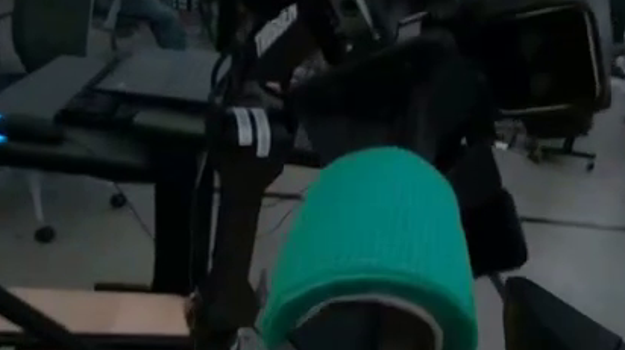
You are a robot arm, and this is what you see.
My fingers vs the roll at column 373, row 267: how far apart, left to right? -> 1.3 cm left.
